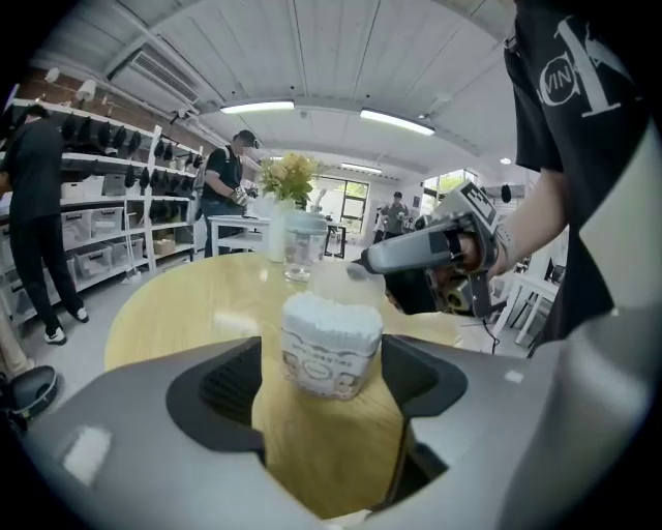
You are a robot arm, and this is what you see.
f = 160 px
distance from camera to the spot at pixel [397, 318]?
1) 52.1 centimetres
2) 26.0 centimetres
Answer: 2)
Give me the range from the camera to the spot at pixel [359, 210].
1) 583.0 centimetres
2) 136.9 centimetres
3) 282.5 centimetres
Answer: 1)
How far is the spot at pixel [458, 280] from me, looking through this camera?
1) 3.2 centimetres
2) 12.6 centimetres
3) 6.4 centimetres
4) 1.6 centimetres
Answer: 2)
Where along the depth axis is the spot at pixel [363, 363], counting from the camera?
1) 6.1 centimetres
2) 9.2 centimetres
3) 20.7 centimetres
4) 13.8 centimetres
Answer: 2)
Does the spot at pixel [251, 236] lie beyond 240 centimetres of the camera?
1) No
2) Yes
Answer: 1)
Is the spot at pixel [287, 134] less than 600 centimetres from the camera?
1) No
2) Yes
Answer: 2)
